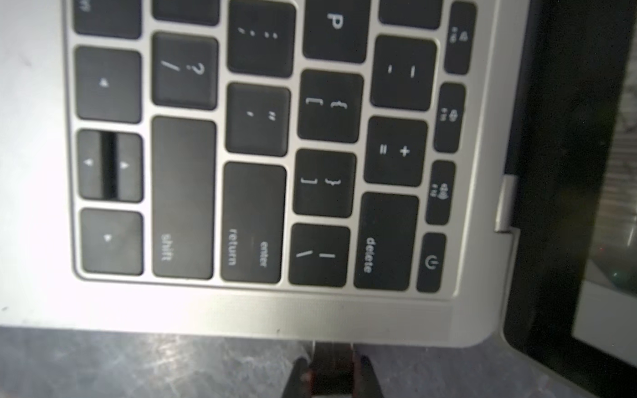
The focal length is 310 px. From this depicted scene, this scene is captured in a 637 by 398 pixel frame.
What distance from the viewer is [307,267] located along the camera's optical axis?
0.083m

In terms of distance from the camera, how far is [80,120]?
0.076 metres

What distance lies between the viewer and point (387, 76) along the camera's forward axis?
0.076 meters

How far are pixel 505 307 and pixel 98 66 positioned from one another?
121 millimetres

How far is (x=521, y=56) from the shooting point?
7.9 cm

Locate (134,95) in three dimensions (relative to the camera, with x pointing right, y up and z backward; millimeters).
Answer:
(-44, 23, -75)

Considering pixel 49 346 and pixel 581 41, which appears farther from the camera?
pixel 49 346

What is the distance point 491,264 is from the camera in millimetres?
85

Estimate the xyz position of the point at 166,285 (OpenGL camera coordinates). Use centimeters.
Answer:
(-4.0, -2.2, -8.2)

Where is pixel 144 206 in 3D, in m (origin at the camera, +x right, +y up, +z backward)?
(-0.044, -0.002, -0.079)

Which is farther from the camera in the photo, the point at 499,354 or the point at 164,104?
the point at 499,354

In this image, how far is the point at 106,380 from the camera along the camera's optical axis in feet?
0.327

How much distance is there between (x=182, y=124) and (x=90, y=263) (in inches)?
1.66

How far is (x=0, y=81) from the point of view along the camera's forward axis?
74 mm

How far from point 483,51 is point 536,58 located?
0.053 feet

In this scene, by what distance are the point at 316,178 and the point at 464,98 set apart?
0.043m

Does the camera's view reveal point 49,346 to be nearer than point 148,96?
No

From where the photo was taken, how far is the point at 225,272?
8.2cm

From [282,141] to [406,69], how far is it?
0.035m

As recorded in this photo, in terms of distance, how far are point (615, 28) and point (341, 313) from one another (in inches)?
3.79

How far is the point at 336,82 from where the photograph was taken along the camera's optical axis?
3.00 inches
